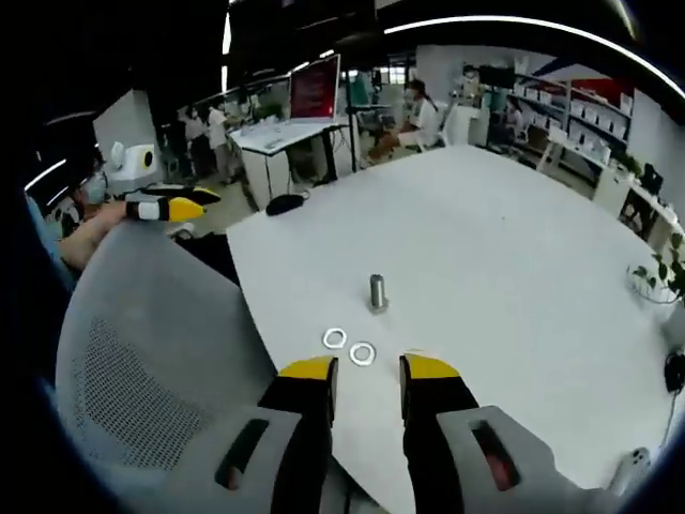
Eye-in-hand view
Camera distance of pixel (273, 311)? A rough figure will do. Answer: 0.37 meters.
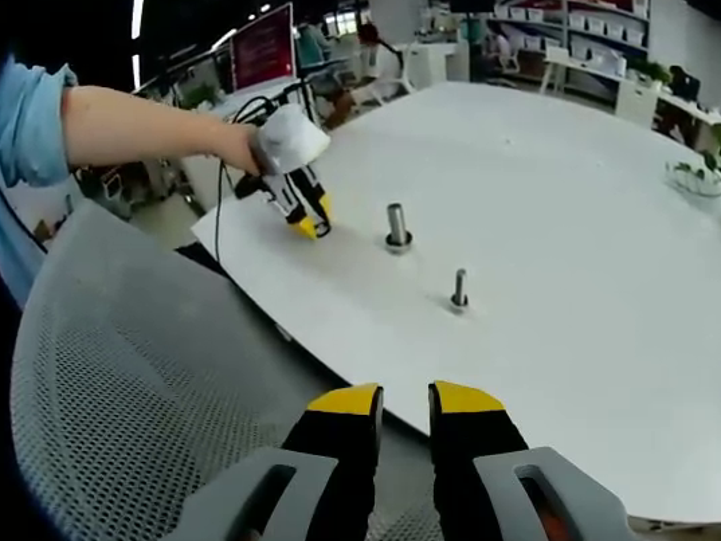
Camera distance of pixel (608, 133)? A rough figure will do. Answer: 0.52 meters.
